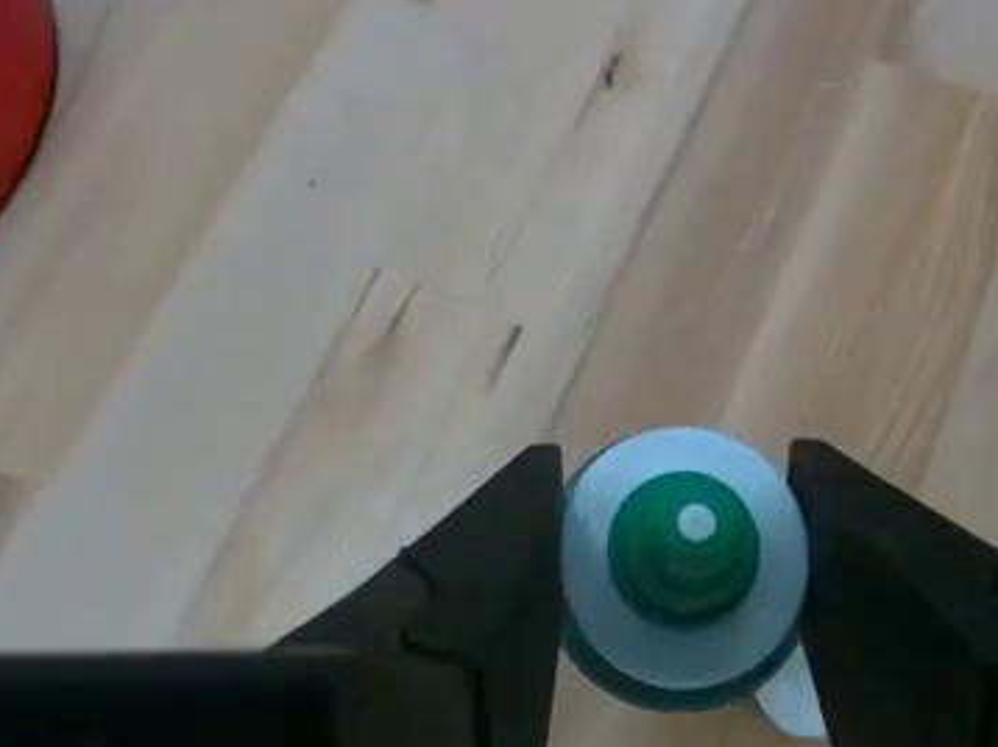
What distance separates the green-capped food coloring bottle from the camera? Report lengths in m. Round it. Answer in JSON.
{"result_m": 0.09}

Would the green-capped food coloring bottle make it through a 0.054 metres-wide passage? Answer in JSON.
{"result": true}

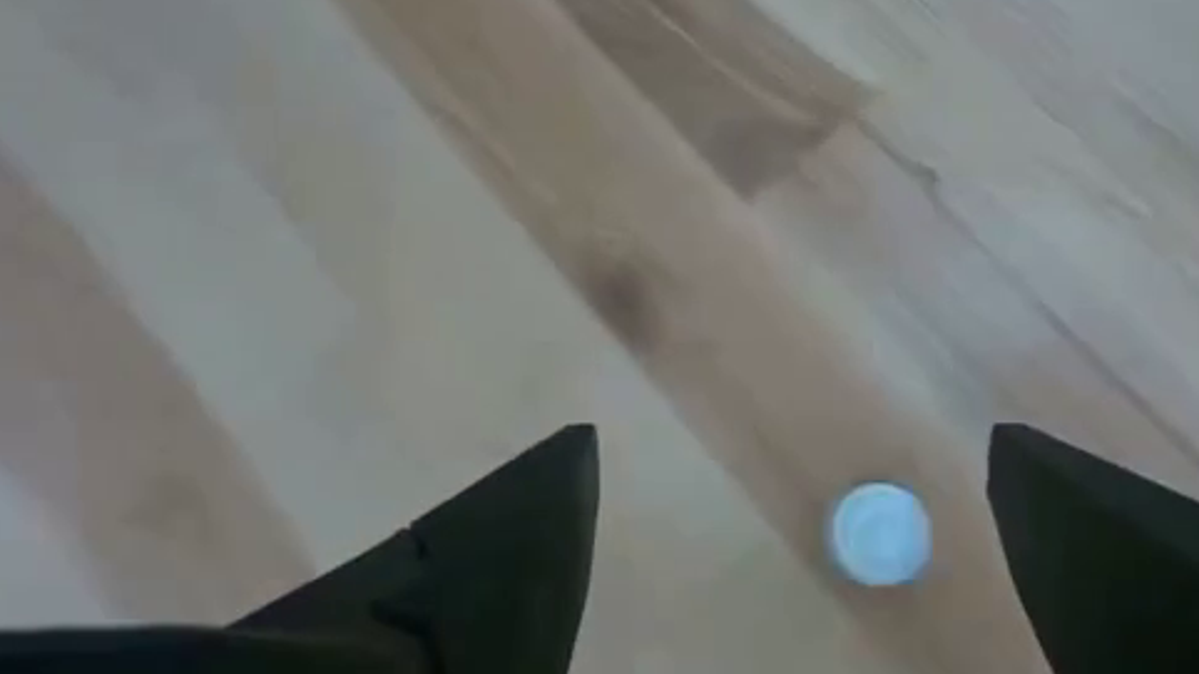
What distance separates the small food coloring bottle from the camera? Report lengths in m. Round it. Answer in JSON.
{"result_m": 0.14}

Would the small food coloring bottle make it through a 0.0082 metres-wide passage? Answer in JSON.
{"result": false}

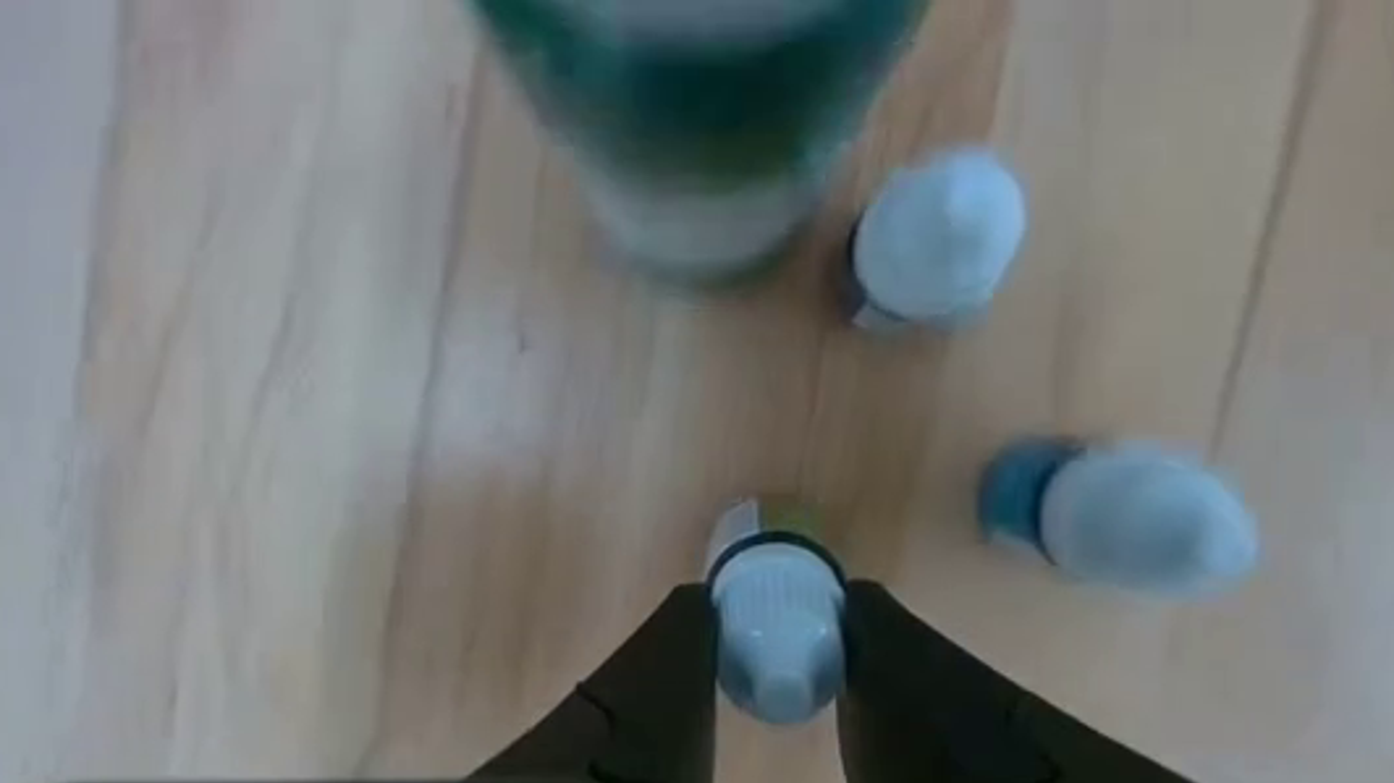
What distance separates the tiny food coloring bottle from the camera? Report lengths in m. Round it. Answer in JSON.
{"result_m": 0.09}

